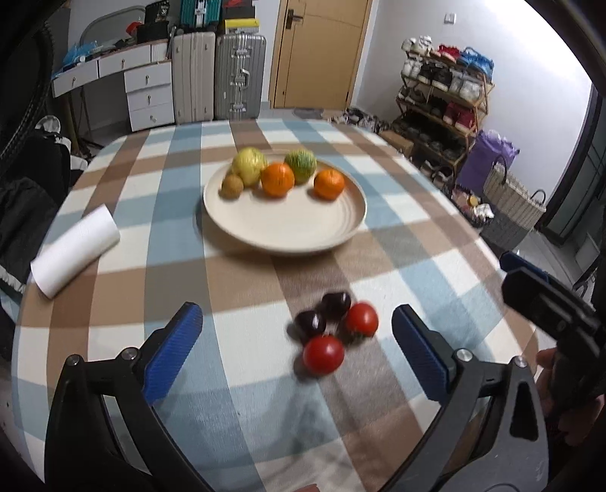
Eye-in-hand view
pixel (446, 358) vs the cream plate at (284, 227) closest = pixel (446, 358)
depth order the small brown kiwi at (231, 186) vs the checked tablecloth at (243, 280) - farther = small brown kiwi
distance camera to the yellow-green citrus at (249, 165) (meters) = 0.27
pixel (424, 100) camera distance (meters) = 1.29
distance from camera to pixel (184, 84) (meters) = 1.21
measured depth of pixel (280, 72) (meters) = 1.81
